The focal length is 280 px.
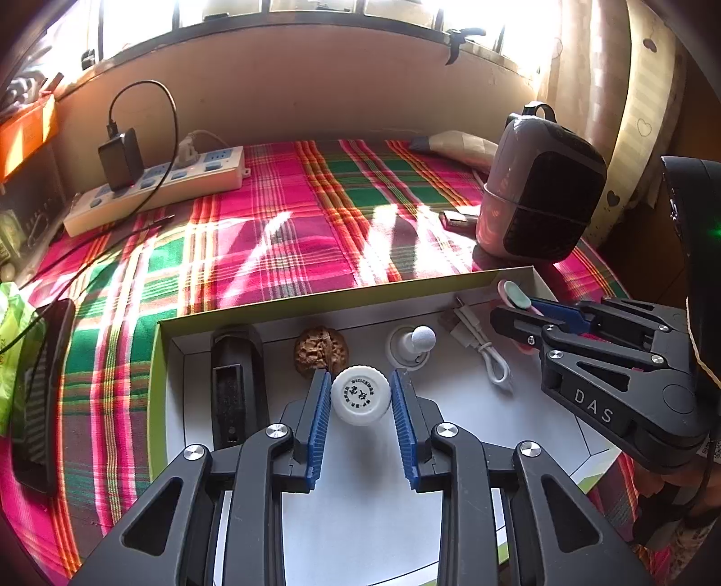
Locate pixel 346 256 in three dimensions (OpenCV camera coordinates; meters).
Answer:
(-0.010, -0.038, 0.206)

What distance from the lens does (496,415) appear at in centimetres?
14.0

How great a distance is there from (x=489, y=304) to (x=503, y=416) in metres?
0.082

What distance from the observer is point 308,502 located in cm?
10.4

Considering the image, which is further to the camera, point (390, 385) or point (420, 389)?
point (420, 389)

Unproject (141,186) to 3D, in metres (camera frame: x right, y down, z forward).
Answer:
(-0.240, -0.131, 0.212)

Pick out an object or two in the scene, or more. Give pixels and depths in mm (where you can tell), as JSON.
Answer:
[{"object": "black phone", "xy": [40, 397]}, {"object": "white power strip", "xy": [197, 184], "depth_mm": 232}, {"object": "small white bottle", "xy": [360, 396], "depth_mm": 115}, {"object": "walnut", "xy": [321, 349], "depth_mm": 130}, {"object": "green bag", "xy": [6, 376]}, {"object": "black charger", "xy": [120, 157]}]

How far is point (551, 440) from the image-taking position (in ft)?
0.428

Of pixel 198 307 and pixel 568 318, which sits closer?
pixel 568 318

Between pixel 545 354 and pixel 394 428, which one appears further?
pixel 394 428

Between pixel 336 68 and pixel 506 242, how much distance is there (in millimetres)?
358

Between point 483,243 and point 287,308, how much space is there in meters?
0.175

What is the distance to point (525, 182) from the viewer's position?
16.2 cm

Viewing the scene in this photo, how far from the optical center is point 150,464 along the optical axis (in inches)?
2.87

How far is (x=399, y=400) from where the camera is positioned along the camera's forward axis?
0.316ft

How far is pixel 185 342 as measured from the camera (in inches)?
5.13

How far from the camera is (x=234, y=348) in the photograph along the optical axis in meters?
0.124

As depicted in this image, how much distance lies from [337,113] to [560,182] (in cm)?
35.1
